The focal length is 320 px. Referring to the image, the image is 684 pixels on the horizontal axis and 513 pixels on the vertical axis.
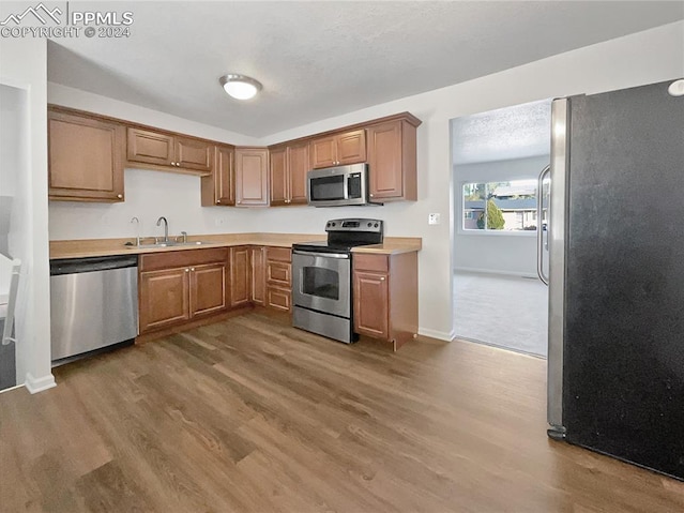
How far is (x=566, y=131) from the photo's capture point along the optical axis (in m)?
1.56

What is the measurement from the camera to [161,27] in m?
2.05

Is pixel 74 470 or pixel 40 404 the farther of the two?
pixel 40 404

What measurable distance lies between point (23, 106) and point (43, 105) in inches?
4.8

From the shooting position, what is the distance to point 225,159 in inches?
163

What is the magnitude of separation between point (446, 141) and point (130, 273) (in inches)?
127

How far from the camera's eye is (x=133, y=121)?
3.34 metres

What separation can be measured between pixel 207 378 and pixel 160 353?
0.78m

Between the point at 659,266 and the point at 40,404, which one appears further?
the point at 40,404

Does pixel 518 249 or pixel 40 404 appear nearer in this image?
pixel 40 404

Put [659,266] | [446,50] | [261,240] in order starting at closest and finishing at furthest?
[659,266]
[446,50]
[261,240]

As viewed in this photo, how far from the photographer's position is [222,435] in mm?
1723

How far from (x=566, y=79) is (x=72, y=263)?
413 centimetres

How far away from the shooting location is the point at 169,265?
328 cm

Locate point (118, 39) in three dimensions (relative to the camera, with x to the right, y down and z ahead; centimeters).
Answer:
(-153, -149, 218)

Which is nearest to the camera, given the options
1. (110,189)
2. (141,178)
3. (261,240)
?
(110,189)

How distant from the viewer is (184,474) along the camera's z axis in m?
1.45

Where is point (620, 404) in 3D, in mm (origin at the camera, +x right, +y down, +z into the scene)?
(1301, 690, 1494)

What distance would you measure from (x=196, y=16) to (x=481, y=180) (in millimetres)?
6414

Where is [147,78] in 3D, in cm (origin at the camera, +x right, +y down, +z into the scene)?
(-170, -155, 278)

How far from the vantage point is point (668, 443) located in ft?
4.60

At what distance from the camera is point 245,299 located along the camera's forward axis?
4088 mm

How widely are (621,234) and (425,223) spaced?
1857mm
